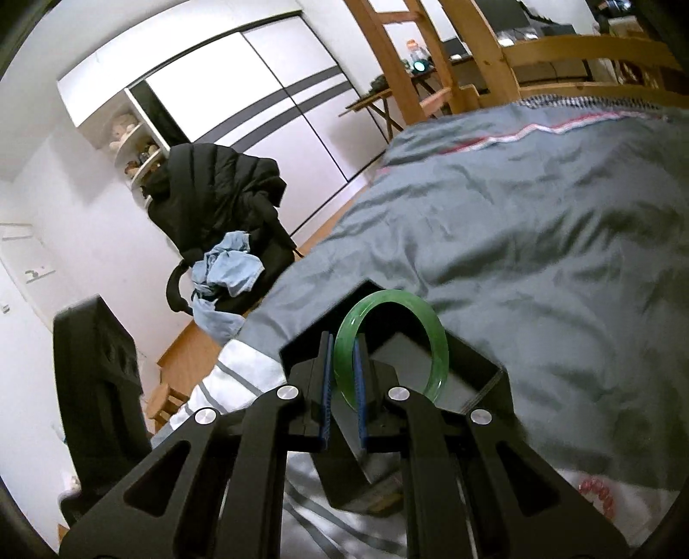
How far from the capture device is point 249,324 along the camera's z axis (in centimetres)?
39.5

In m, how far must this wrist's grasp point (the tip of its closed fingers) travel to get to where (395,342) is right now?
0.152

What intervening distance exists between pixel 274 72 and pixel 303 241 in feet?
5.015

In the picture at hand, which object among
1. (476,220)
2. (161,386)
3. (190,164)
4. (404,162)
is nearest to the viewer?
(476,220)

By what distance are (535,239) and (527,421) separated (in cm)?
16.7

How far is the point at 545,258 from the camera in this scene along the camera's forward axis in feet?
0.641

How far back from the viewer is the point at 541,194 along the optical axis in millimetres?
235

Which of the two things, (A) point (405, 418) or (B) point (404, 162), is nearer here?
(A) point (405, 418)

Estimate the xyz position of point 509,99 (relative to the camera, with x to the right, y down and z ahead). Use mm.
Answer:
(485, -525, 538)

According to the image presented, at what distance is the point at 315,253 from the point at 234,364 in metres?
0.228

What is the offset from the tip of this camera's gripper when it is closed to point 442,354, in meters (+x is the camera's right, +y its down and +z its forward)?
(0.050, 0.004, 0.001)

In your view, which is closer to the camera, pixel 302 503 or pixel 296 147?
pixel 302 503

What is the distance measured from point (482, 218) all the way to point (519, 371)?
0.186 metres

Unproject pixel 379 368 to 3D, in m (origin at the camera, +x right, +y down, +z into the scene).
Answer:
(0.013, 0.034, 0.097)

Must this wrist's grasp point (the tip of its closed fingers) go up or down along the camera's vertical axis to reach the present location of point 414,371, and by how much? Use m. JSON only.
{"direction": "down", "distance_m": 0.050}

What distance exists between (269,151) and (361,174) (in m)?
0.927

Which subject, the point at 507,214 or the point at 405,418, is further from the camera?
the point at 507,214

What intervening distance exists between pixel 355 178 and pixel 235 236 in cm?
155.7

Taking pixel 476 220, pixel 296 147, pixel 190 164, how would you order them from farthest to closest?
pixel 296 147, pixel 190 164, pixel 476 220

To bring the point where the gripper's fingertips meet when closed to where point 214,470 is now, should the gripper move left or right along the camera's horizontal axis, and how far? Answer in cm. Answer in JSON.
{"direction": "left", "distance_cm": 3.6}

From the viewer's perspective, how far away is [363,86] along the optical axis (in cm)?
212.8

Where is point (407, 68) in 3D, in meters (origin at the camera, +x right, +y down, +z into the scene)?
(0.461, -1.535, 1.457)

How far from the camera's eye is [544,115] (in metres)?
0.320

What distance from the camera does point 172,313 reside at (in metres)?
2.041

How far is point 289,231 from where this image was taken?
2.073 meters

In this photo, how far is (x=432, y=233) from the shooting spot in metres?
0.312

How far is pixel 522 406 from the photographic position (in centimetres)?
13.8
